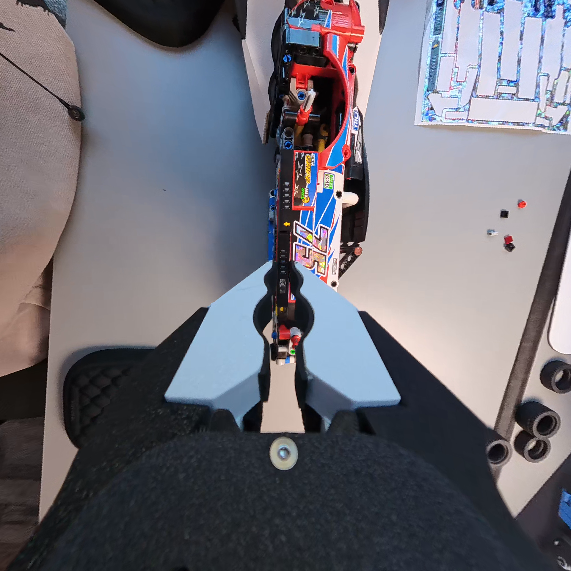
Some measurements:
Along the camera's viewing axis, the car near [312, 235] is sixteen centimetres out.
The estimated depth of pixel [545, 338] from the camera is thirty-three centimetres.
Along the optical axis, pixel [543, 316] is offset behind pixel [25, 1] by thirteen centimetres.
